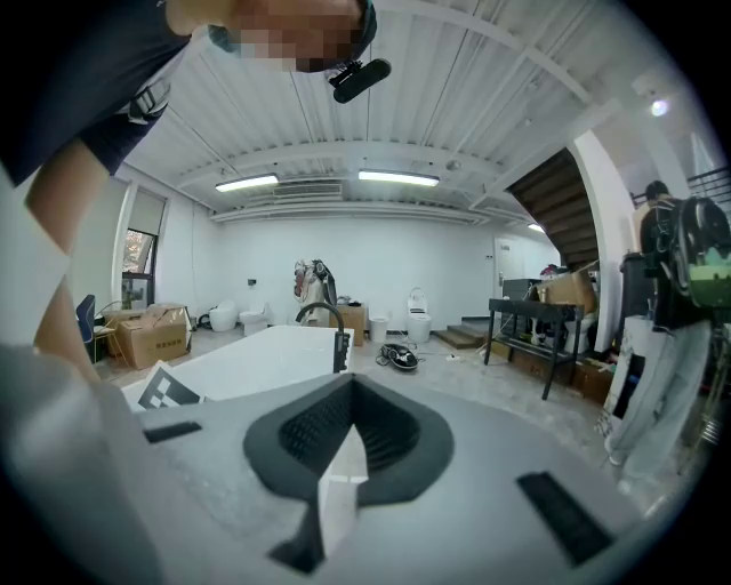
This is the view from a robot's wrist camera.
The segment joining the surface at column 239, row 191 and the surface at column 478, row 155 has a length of 13.4 ft.
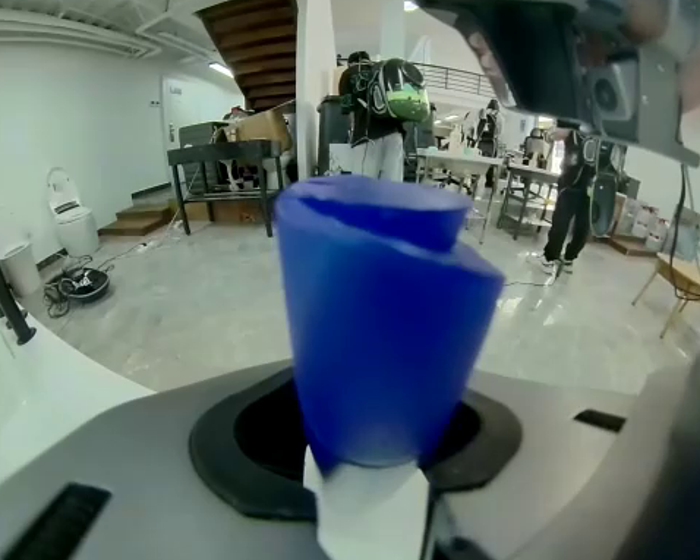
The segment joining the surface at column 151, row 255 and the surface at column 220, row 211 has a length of 3.0 ft.
